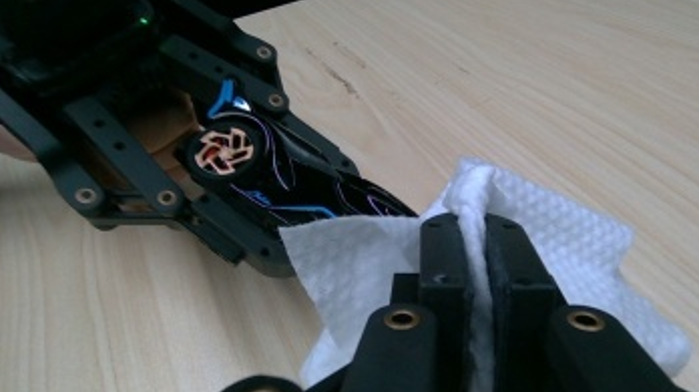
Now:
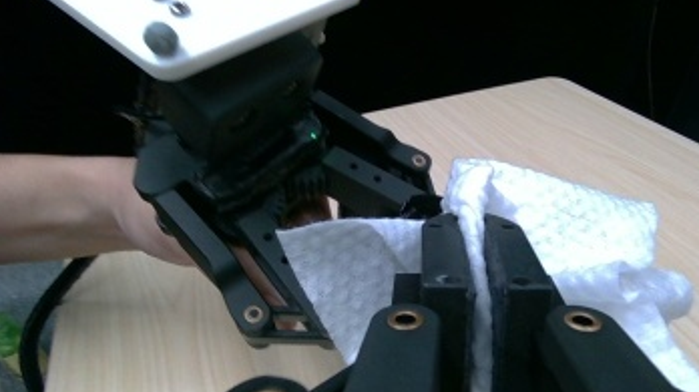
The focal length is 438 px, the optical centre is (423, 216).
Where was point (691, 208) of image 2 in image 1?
[676, 54]
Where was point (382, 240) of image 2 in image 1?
moved
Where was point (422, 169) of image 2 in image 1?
moved
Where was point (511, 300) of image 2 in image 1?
on the gripper
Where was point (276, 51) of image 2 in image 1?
out of view
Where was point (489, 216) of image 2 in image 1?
moved
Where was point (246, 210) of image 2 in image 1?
moved
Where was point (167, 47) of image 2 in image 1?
moved
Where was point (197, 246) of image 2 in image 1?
moved
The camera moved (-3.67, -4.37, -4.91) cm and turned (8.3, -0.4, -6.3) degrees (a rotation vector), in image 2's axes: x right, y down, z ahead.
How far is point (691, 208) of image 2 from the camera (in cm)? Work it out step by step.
In image 1: (676, 54)
Lens distortion: small
Without the rotation = (676, 54) rotated by (-8.3, 0.4, 6.3) degrees = (683, 150)
Disparity in y = 150 − 208 = -58 px
Pixels from centre = 150 − 216 = -66 px
Depth = (focal length × move down − pixels from centre × move ahead) / disparity = (438 × (-4.37) − (-66) × (-4.91)) / (-58) = (-1914.06 − 324.06) / (-58) = -2238.12 / (-58) = 38.6 cm
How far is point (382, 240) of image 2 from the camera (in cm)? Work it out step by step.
In image 1: it moved, so can't triangulate
Depth ≈ 9.6 cm
